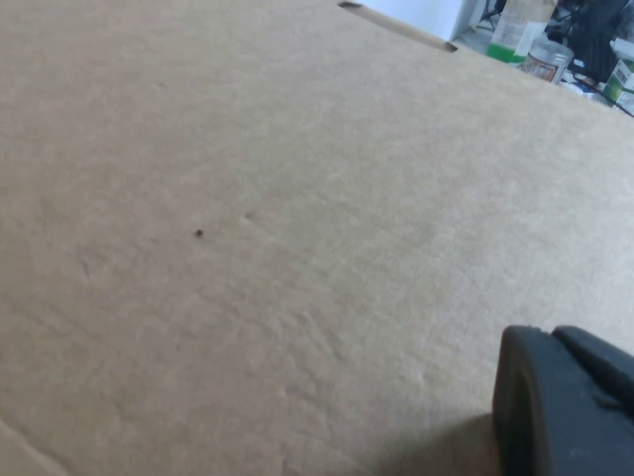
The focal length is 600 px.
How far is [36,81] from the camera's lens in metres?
0.190

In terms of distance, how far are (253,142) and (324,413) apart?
0.096 metres

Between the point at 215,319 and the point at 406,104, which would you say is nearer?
the point at 215,319

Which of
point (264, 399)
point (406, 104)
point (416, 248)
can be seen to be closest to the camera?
point (264, 399)

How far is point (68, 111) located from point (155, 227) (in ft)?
0.195

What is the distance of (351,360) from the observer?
12.3cm

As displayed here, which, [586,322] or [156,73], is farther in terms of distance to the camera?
[156,73]

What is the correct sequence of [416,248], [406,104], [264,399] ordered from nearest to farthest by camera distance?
[264,399]
[416,248]
[406,104]

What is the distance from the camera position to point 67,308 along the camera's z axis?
4.83 inches

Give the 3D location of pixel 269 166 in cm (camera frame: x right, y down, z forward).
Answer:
(-1.2, -2.3, 17.4)

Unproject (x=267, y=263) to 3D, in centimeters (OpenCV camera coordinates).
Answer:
(-1.0, 0.4, 14.2)

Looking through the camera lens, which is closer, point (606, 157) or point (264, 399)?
point (264, 399)

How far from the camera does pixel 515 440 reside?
0.102 m

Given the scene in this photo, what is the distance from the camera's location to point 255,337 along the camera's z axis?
124 millimetres

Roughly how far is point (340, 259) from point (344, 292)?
12mm

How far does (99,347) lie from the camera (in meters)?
0.117

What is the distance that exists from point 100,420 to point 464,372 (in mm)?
72

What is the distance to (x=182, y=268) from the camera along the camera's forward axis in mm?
137

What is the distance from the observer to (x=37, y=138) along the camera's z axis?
0.546 ft

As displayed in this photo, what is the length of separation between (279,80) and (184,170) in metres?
0.070

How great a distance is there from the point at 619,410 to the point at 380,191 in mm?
99

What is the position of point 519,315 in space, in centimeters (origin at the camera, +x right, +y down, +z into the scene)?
(4.9, 1.6, 14.2)

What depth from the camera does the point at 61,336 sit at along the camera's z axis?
117mm
